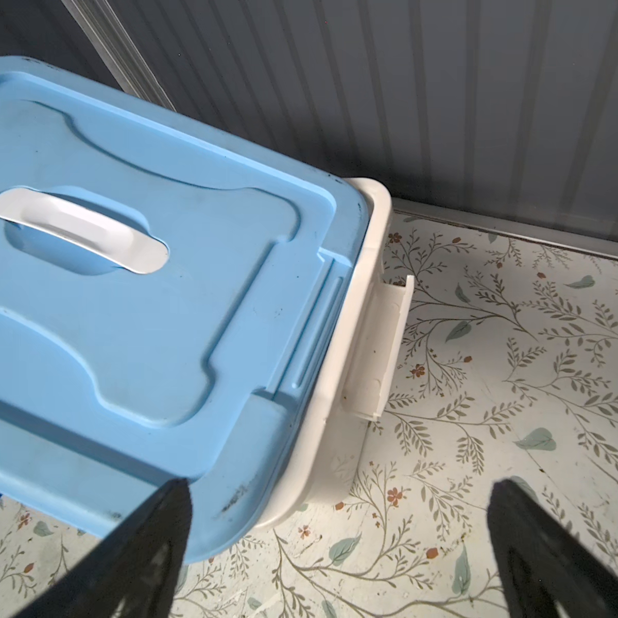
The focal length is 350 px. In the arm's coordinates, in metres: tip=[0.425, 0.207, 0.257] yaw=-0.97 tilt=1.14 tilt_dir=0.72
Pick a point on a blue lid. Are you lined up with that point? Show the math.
Blue lid: pixel (75, 378)
Where the gripper would land if lowered straight down: (413, 555)
Offset right in the picture ≈ -0.139 m
Offset up in the picture ≈ 0.059 m
Picture right, in the arm's axes = (cos(yaw), sin(yaw)) = (cos(-0.97), sin(-0.97)) = (0.565, -0.825)
Picture up, in the arm's axes = (-sin(yaw), cos(yaw)) = (0.825, 0.565)
Move = offset right × picture right + offset up × picture up = -0.139 × (0.565, -0.825) + 0.059 × (0.825, 0.565) = (-0.030, 0.148) m
Target = tip + move = (0.425, 0.207) + (-0.030, 0.148) = (0.395, 0.355) m
Length of the move = √((-0.030)² + 0.148²) = 0.151 m
Lined up (within 0.02 m)? 0.151 ≥ 0.02, so no
